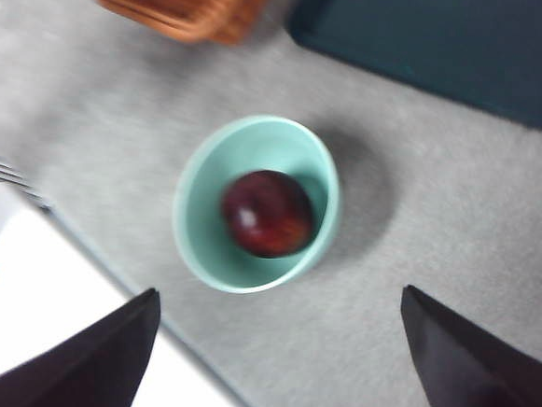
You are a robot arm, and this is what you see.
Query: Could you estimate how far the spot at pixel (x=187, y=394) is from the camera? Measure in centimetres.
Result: About 32.7 centimetres
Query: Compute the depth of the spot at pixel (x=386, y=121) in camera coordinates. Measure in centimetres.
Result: About 30.5 centimetres
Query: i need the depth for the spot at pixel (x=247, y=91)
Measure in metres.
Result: About 0.372 metres
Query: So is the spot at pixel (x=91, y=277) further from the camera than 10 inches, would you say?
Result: Yes
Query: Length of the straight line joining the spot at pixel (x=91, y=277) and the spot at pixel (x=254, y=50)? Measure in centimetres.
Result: About 25.9 centimetres
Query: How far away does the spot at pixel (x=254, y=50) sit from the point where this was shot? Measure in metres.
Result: About 0.381 metres
